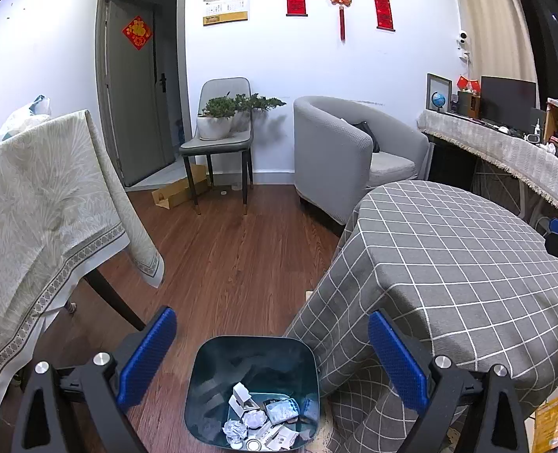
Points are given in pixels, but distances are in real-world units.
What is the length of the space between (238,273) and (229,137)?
0.819m

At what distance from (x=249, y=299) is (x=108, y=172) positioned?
0.663m

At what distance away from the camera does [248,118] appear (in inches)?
57.22

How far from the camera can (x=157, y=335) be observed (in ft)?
0.271

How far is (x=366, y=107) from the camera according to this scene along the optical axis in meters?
1.395

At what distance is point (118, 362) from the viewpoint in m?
0.059

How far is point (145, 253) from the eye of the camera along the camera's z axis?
481 mm

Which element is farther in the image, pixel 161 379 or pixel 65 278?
pixel 161 379

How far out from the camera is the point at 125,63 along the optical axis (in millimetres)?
1536

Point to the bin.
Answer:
(253,389)

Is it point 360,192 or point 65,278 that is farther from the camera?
point 360,192

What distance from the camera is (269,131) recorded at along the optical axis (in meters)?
1.643

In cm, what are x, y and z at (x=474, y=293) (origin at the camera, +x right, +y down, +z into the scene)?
(21.8, 6.9, 19.4)

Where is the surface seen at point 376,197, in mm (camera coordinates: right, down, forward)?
(167, -51, 390)

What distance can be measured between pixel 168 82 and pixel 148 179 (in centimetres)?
116.6

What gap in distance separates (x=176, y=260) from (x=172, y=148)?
1.957 meters

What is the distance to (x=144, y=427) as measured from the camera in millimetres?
410
